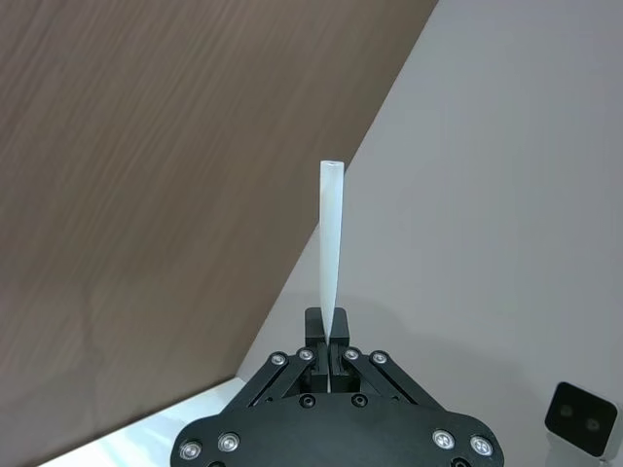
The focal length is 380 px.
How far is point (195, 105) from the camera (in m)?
0.313
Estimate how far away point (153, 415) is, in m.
0.513
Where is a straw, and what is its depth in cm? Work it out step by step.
Pixel: (330, 243)
Opposite edges: (328, 339), (332, 161)
Span in pixels = sqrt((332 - 328)^2 + (339 - 161)^2) = 178 px
True span ≈ 7.3 cm
Distance = focal length * true span / span in pixels = 380 * 7.3 / 178 = 15.6 cm
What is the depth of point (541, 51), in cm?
61.8
